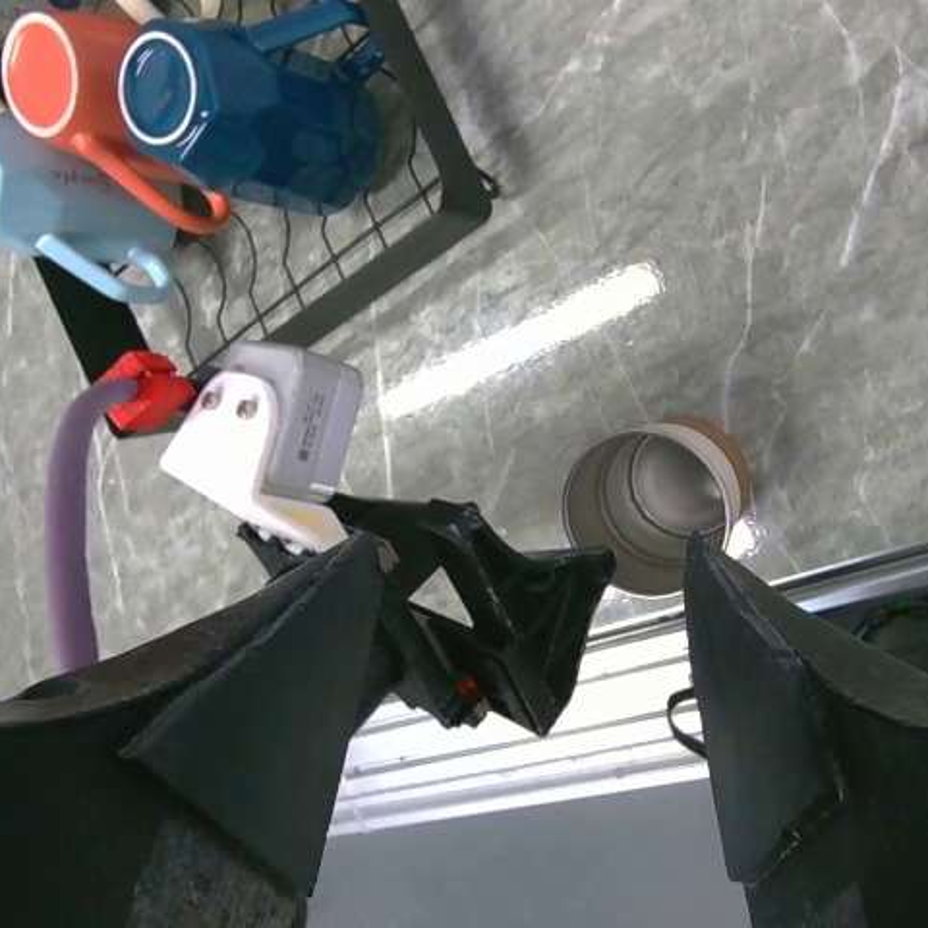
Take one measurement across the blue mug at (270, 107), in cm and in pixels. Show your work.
Real size ≈ 12.4 cm
Edges: (122, 107), (374, 107)
Apparent size = 374 − 122 = 252 px
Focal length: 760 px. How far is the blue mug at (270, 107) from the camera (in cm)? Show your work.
Depth = focal length × real size ÷ apparent size = 760 × 12.4 ÷ 252 = 37.4 cm
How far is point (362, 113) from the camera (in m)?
0.41
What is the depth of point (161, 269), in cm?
48.2
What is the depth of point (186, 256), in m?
0.53
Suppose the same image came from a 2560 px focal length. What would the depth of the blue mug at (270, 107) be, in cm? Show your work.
Depth = focal length × real size ÷ apparent size = 2560 × 12.4 ÷ 252 = 126.0 cm
